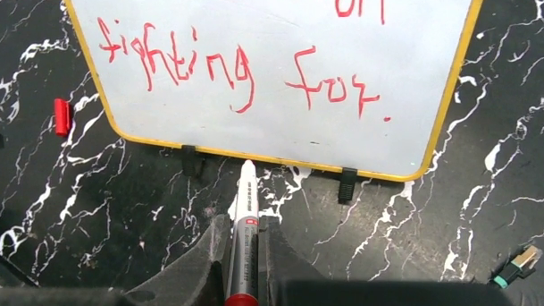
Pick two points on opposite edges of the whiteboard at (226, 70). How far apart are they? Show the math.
Actual size ≈ 29.7 cm
Edge pixels: (91, 70), (458, 70)
Apparent size = 458 − 91 = 367 px
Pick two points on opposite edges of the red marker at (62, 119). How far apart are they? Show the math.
Actual size ≈ 4.2 cm
Edge pixels: (62, 99), (62, 136)
Apparent size = 136 − 99 = 37 px
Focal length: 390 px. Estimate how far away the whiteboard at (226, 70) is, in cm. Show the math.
Distance = focal length × actual size ÷ apparent size = 390 × 29.7 ÷ 367 = 31.6 cm
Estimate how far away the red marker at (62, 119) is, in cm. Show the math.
Distance = focal length × actual size ÷ apparent size = 390 × 4.2 ÷ 37 = 44.3 cm
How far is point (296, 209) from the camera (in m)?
0.370
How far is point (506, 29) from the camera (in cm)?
36.9
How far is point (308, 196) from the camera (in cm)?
37.0
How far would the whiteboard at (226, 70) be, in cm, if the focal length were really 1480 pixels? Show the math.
Distance = focal length × actual size ÷ apparent size = 1480 × 29.7 ÷ 367 = 119.8 cm
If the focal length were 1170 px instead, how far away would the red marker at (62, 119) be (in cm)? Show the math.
Distance = focal length × actual size ÷ apparent size = 1170 × 4.2 ÷ 37 = 132.8 cm
